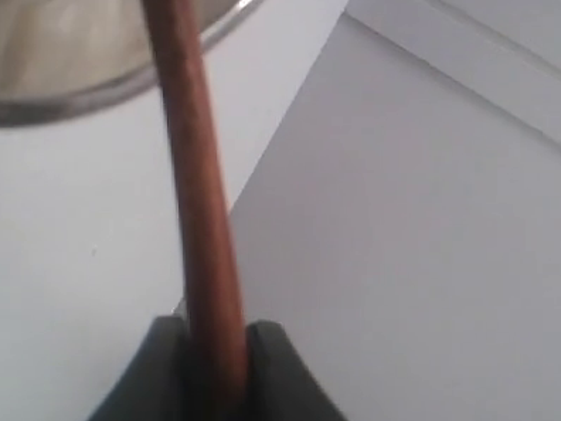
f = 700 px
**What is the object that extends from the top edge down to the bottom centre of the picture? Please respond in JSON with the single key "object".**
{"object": "reddish-brown rod or utensil handle"}

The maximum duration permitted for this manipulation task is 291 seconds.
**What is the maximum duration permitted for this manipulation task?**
The maximum permitted duration is 291 seconds.

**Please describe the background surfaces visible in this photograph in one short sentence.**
The background consists of plain, pale white and grey surfaces.

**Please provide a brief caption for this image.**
Gripper holding a reddish-brown handle

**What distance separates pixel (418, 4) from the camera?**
32.1 inches

